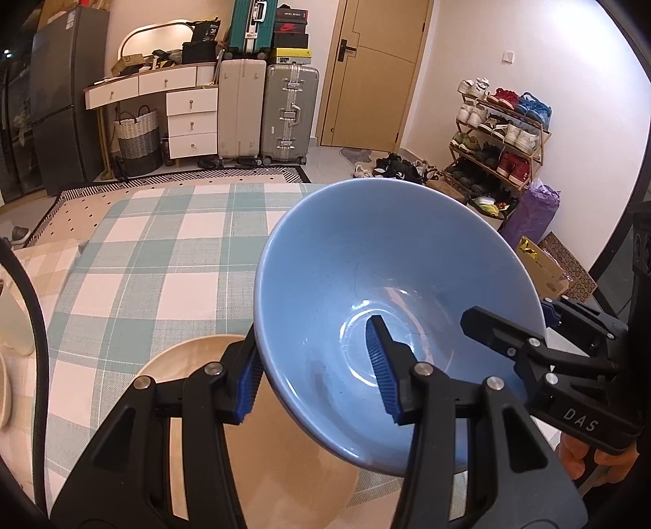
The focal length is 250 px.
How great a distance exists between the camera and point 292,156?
6.897ft

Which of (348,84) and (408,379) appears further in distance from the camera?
(348,84)

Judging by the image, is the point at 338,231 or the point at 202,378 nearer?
the point at 202,378

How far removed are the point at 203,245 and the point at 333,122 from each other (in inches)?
103.85

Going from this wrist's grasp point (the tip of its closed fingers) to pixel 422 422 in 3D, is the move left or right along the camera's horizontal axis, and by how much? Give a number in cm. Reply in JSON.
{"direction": "right", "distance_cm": 3.1}

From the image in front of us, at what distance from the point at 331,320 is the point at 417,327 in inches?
3.09

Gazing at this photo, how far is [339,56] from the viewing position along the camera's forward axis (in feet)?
6.654

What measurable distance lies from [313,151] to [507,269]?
256.7 cm

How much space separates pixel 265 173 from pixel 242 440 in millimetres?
1941

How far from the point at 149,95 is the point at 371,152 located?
2541 mm

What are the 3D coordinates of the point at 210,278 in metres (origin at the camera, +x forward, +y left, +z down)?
(0.371, 0.175, 0.035)

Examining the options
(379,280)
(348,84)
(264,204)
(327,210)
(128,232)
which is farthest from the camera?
(348,84)

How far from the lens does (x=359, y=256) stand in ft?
0.632

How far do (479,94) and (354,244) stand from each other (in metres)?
2.690

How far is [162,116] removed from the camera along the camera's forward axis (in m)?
1.618

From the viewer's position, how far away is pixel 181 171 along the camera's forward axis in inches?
71.47

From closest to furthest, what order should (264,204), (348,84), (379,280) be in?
(379,280) → (264,204) → (348,84)

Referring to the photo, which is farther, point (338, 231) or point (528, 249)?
point (528, 249)

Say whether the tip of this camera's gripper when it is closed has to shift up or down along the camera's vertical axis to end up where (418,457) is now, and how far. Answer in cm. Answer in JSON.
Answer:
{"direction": "down", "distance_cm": 1.8}

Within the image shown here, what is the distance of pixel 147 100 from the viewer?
1.439 meters

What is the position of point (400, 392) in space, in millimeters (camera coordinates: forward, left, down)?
(76, -29, 49)

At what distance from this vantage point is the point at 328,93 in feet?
7.557

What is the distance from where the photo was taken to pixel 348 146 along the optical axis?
280.8 cm

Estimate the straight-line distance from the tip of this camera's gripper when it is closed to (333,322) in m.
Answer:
0.049

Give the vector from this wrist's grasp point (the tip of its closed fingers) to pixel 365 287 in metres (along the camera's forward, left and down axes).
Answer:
(0.068, -0.037, -0.010)

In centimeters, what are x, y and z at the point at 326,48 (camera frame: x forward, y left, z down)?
(193.2, -7.1, -218.1)

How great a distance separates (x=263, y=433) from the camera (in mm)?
218
